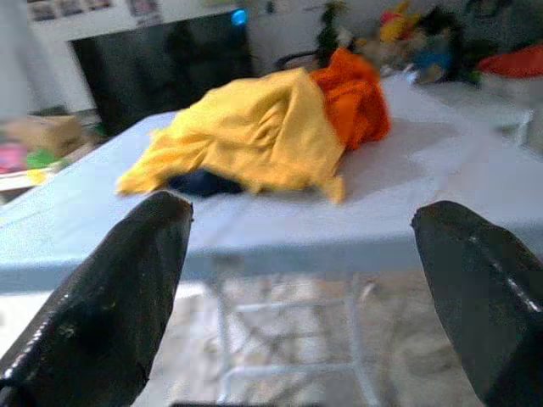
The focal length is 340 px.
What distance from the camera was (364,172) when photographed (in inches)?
16.98

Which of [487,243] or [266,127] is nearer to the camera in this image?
[487,243]

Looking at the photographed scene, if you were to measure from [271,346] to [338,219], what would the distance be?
34.04 inches

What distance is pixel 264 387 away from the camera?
966 millimetres

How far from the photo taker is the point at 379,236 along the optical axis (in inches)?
12.16

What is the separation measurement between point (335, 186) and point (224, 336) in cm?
60.6

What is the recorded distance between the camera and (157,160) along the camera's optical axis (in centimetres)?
48.9

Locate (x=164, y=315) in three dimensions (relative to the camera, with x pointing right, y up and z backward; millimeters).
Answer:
(-26, -28, -83)

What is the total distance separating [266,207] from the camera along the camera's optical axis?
1.252ft

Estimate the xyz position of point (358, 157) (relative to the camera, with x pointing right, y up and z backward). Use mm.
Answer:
(120, 57, -475)

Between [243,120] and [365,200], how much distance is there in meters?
0.17

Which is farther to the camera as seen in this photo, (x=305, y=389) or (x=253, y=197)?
(x=305, y=389)

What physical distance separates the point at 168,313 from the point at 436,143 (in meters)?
0.48

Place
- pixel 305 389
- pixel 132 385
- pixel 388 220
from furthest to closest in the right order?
pixel 305 389
pixel 388 220
pixel 132 385

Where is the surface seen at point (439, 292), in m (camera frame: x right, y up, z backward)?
(0.043, -0.024, -0.089)

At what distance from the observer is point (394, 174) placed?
0.42 metres

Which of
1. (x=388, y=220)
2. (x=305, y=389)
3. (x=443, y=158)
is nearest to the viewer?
(x=388, y=220)

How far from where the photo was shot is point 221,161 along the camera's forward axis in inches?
16.19

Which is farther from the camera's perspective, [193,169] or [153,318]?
[193,169]

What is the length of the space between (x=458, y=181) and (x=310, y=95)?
0.19m

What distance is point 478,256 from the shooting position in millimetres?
71

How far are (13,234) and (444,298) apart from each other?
0.48 m

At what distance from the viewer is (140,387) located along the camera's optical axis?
2.90 inches
